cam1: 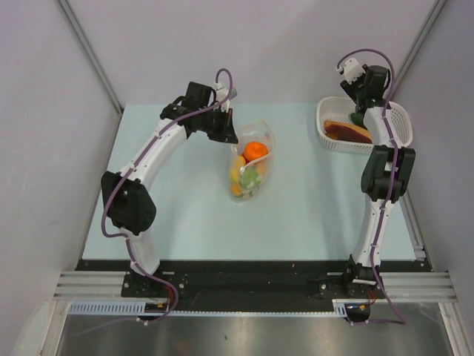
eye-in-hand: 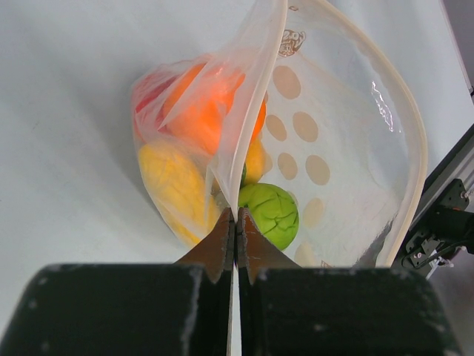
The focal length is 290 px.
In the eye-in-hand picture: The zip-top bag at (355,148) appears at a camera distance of 24.9cm.
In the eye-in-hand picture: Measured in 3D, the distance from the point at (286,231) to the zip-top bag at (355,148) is 9.8cm.
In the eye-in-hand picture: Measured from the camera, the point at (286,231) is 21.5cm away.
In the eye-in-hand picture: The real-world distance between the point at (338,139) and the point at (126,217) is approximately 23.2cm.
